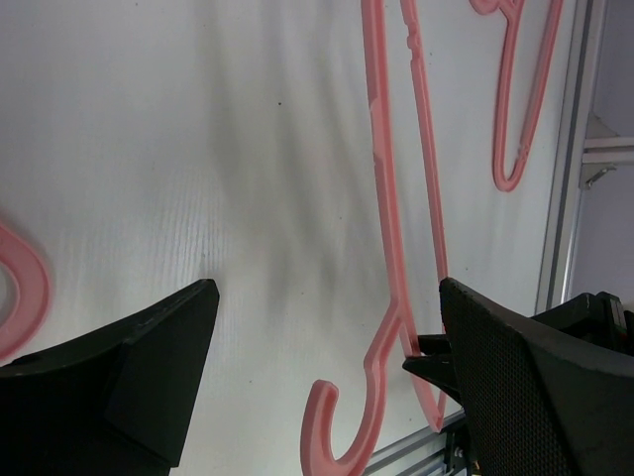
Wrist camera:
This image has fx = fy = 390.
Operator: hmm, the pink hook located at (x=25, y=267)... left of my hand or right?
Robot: Left
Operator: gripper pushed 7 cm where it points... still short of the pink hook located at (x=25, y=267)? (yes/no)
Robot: No
